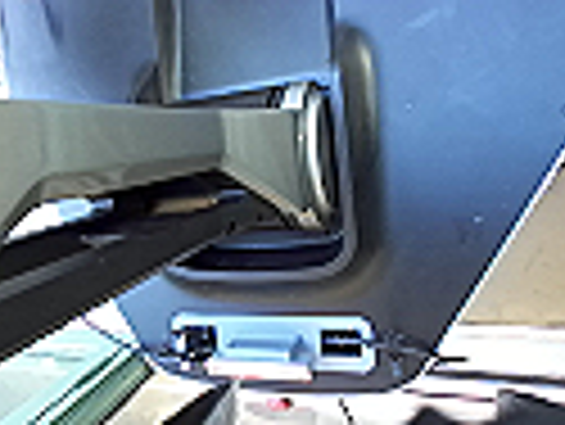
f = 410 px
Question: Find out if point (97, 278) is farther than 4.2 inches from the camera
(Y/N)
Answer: Y.

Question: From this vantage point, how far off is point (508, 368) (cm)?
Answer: The depth is 65.1 centimetres.

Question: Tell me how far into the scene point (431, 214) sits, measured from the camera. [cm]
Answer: Somewhere near 35.0 centimetres.

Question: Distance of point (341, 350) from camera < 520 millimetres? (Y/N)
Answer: Y.

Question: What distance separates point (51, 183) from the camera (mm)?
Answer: Estimated at 144 millimetres.

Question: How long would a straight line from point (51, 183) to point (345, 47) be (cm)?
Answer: The distance is about 29.3 centimetres.

